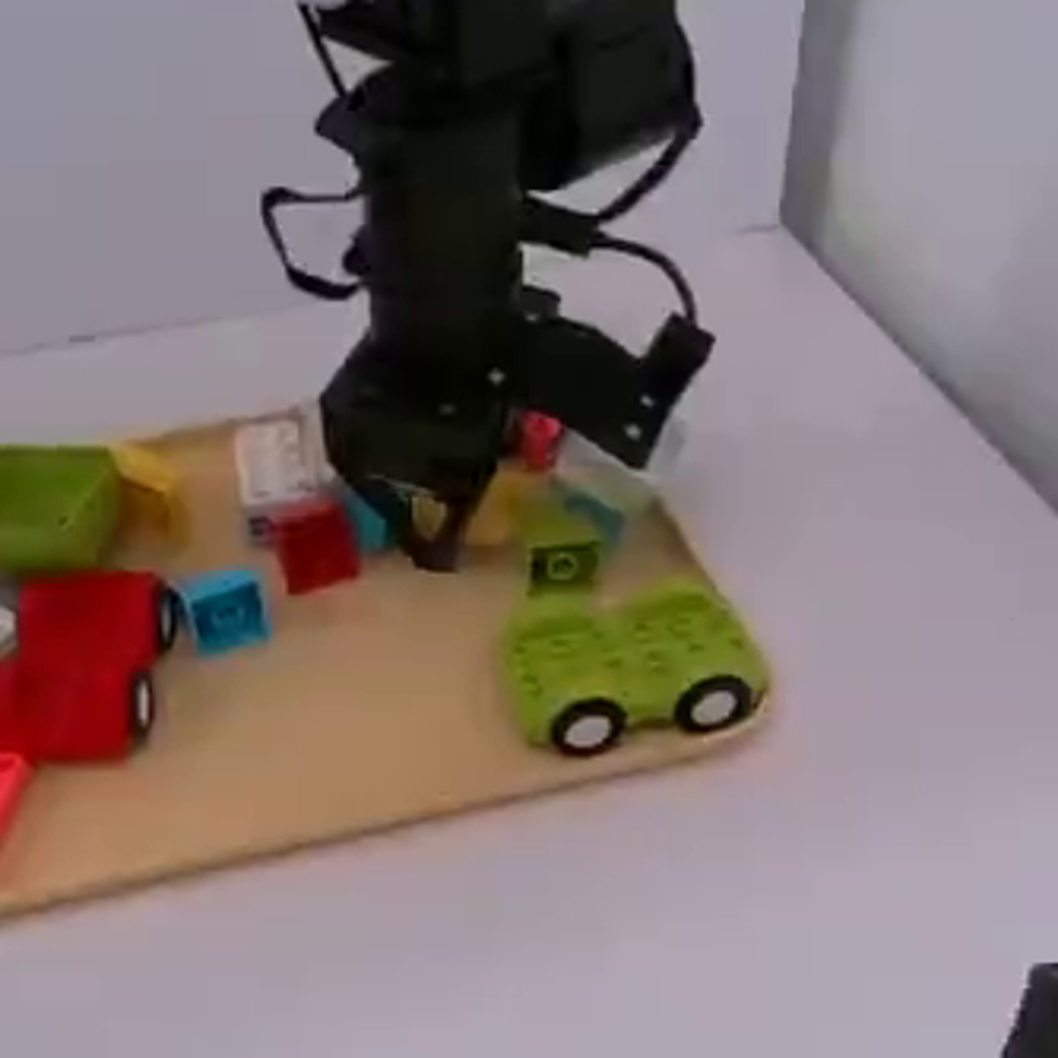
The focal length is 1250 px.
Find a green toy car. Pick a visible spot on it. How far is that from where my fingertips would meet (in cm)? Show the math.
Where the fingertips would meet: pixel (424, 1040), depth: about 9.5 cm
Green toy car: pixel (669, 657), depth: about 46.6 cm
Ahead = object depth - fingertip depth = 46.6 - 9.5 = 37.1 cm
Right of the fingertips: about 9.4 cm
Down from the fingertips: about -0.8 cm
Total distance = sqrt(ahead^2 + right^2 + down^2) = sqrt(37.1^2 + 9.4^2 + (-0.8)^2) = 38.3 cm
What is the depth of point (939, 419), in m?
0.618
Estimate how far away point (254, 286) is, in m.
0.739
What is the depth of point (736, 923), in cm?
41.0
